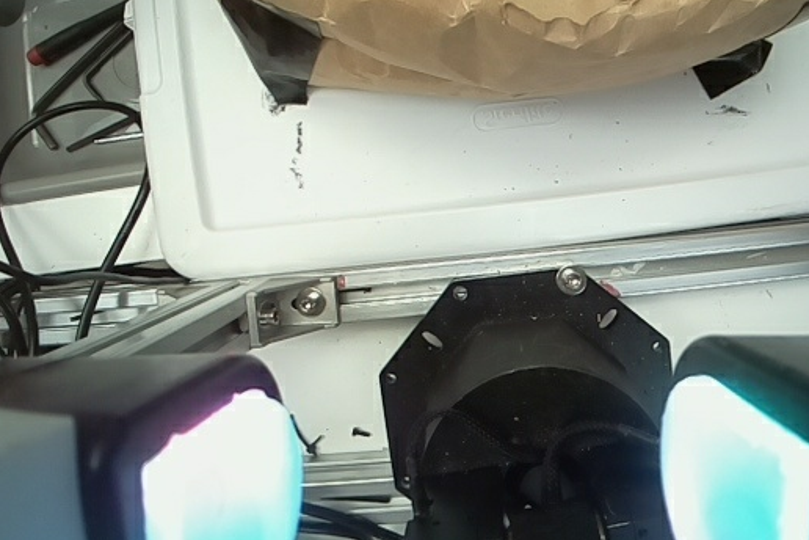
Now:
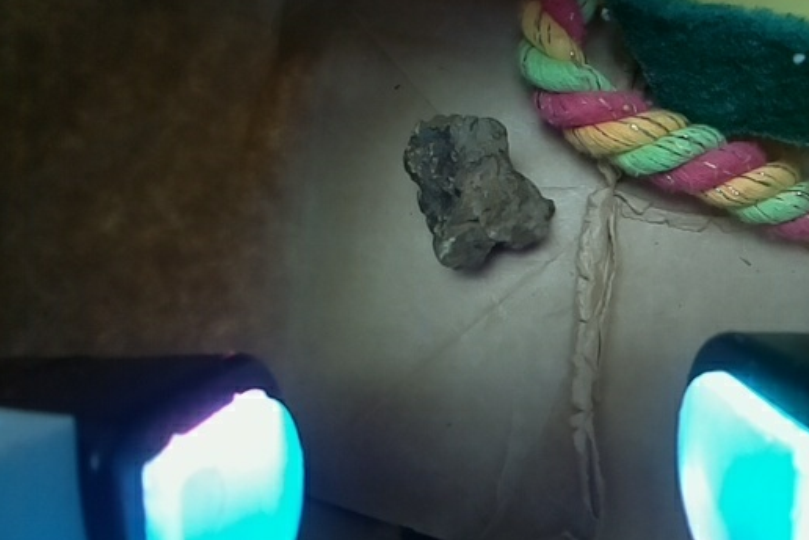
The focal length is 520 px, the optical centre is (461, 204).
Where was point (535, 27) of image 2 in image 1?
out of view
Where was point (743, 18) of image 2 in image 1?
out of view
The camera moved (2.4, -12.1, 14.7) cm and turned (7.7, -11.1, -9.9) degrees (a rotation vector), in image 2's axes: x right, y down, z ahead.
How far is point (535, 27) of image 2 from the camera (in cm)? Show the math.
In image 1: out of view, so can't triangulate
Depth ≈ 13.3 cm
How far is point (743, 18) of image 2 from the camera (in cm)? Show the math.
In image 1: out of view, so can't triangulate
Depth ≈ 10.2 cm
